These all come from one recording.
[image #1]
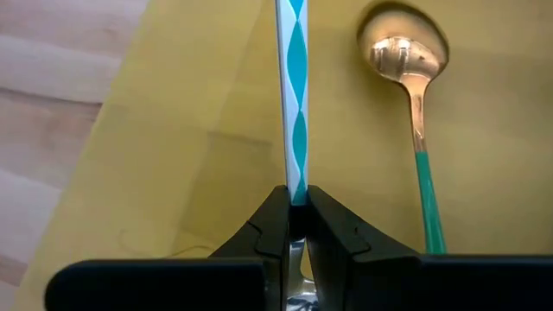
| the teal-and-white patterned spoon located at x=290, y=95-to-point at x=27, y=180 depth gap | 81 millimeters |
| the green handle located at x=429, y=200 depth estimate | 128 millimeters |
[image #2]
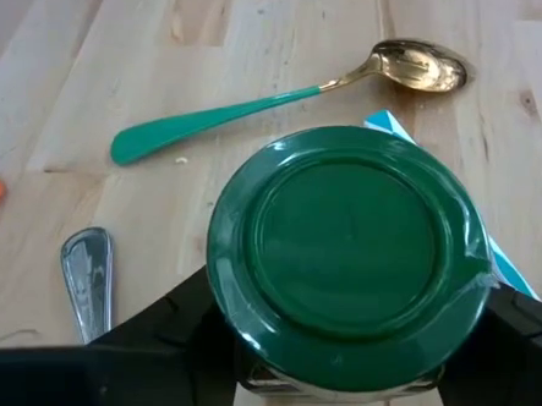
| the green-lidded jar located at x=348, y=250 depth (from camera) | 62 millimeters |
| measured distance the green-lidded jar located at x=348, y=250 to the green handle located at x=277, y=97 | 156 millimeters |
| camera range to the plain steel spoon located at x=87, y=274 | 173 millimeters |
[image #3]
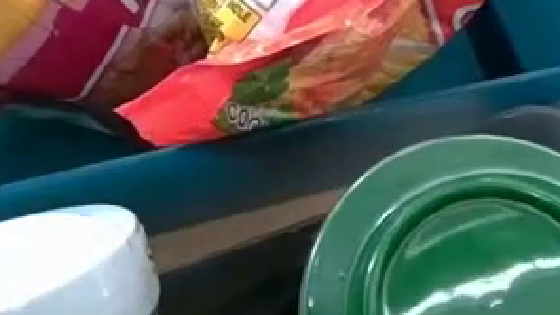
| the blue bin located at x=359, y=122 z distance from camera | 131 millimeters |
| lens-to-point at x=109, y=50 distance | 146 millimeters |
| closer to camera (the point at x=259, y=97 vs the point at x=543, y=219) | the point at x=543, y=219 |
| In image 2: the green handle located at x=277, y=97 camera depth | 204 millimeters |
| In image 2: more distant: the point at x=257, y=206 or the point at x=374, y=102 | the point at x=374, y=102 |
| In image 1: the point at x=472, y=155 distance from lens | 136 millimeters |
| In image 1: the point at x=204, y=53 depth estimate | 173 millimeters |
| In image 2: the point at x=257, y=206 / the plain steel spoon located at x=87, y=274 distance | 134 millimeters |
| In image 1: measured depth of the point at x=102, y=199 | 161 millimeters |
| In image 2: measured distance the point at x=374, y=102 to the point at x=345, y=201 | 162 millimeters |
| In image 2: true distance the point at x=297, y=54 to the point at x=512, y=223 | 146 millimeters |
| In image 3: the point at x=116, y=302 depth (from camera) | 79 millimeters |
